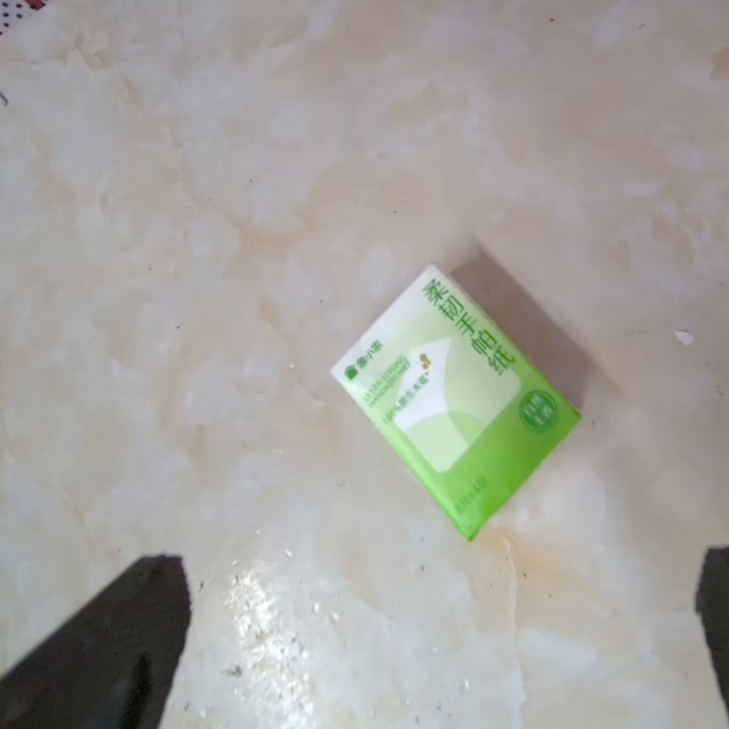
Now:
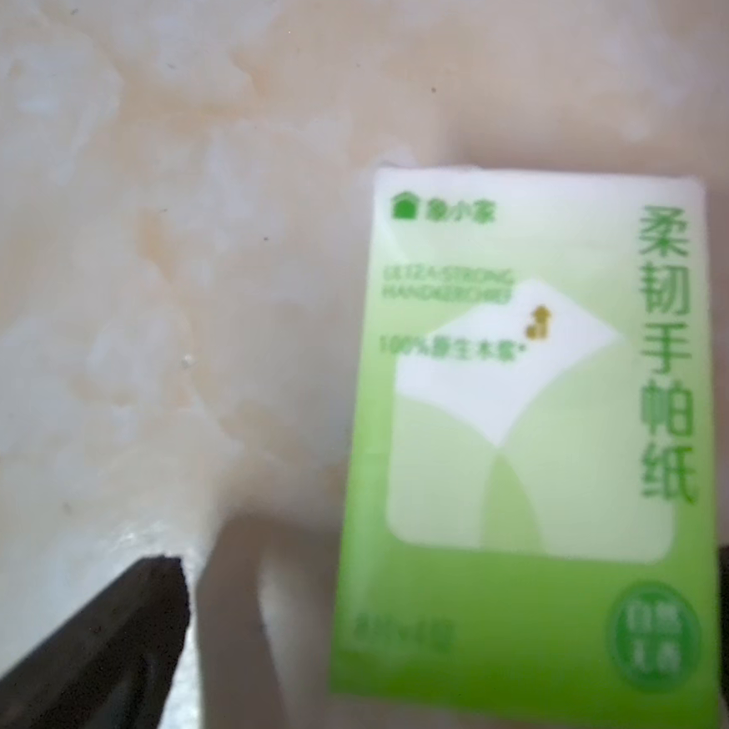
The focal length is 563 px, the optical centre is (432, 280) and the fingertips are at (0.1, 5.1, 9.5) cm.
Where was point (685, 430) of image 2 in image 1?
[494, 343]
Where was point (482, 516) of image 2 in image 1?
[461, 435]
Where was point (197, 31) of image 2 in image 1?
[273, 200]
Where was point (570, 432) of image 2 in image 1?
[462, 380]
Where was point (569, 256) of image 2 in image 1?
[415, 330]
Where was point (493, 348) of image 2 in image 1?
[419, 384]
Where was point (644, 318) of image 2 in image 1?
[452, 323]
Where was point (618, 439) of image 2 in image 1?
[477, 366]
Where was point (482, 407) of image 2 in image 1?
[432, 405]
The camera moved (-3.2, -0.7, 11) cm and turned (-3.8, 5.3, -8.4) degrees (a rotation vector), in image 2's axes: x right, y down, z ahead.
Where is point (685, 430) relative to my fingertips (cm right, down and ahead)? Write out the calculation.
Same point in image 1: (494, 343)
Lens distortion: small
Corrected for the turn = (494, 343) rotated by (3.8, -5.3, 8.4) degrees = (435, 310)
Disparity in x = 435 - 685 = -250 px
Pixels from centre = 435 - 432 = 3 px
Depth = (focal length × move right - pixels from centre × move ahead) / disparity = (563 × (-3.2) - 3 × 11) / (-250) = (-1801.6 - 33) / (-250) = -1834.6 / (-250) = 7.3 cm
Right of the camera ≈ 3.3 cm
Down from the camera ≈ 1.8 cm
Offset = (right, down, depth) - fingertips = (3.3, 1.8, 7.3) - (0.1, 5.1, 9.5) = (3.2, -3.3, -2.2) cm
Between the fingers? no
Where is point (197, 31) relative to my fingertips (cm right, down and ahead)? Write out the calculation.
Same point in image 1: (273, 200)
Lens distortion: small
Corrected for the turn = (273, 200) rotated by (3.8, -5.3, 8.4) degrees = (230, 131)
Disparity in y = 131 - 31 = 100 px
Pixels from centre = 131 - 280 = -149 px
Depth = (focal length × move down - pixels from centre × move ahead) / disparity = (563 × (-0.7) - (-149) × 11) / 100 = (-394.1 - (-1639)) / 100 = 1244.9 / 100 = 12.4 cm
Right of the camera ≈ -5.2 cm
Down from the camera ≈ -5.2 cm
Offset = (right, down, depth) - fingertips = (-5.2, -5.2, 12.4) - (0.1, 5.1, 9.5) = (-5.3, -10.3, 2.9) cm
Between the fingers? no
